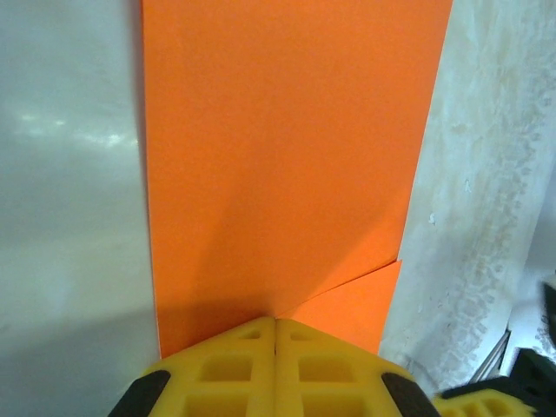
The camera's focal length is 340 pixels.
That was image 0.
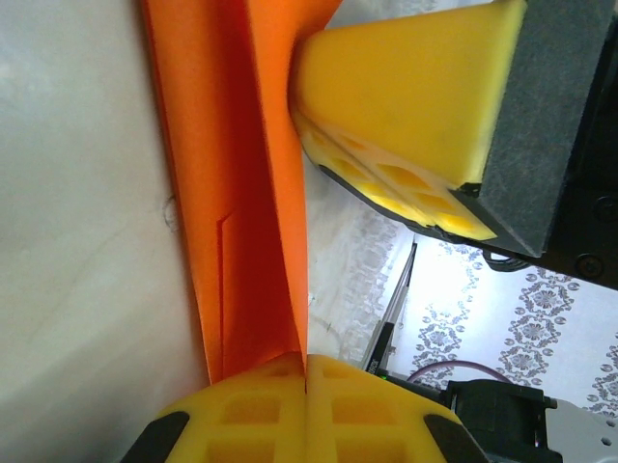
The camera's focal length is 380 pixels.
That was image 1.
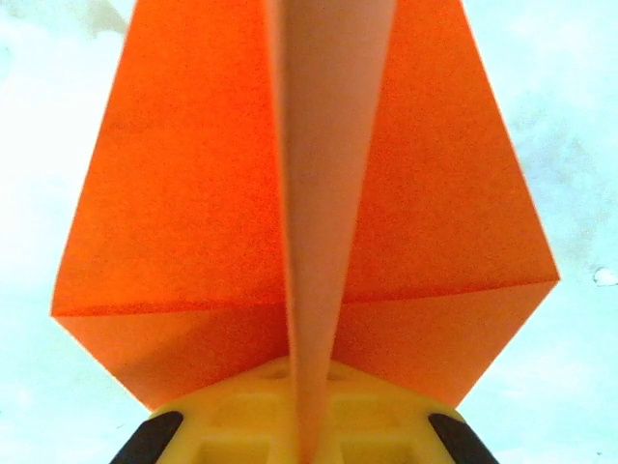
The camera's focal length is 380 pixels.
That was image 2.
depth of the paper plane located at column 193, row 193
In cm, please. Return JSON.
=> {"value_cm": 7.4}
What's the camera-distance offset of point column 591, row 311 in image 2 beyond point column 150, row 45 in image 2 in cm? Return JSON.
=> {"value_cm": 3.5}
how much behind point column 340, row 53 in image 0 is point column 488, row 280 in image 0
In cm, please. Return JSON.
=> {"value_cm": 24.2}
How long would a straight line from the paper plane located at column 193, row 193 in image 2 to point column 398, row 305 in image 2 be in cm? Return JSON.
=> {"value_cm": 4.6}
